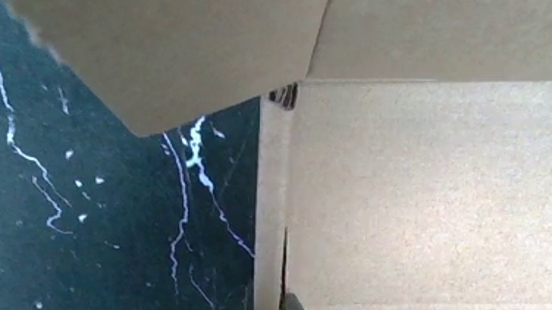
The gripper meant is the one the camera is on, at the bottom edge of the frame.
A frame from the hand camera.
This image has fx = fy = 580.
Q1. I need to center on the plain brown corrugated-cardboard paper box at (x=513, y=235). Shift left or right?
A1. right

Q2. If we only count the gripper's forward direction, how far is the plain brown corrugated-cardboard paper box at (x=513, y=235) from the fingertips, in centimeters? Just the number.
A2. 1.4

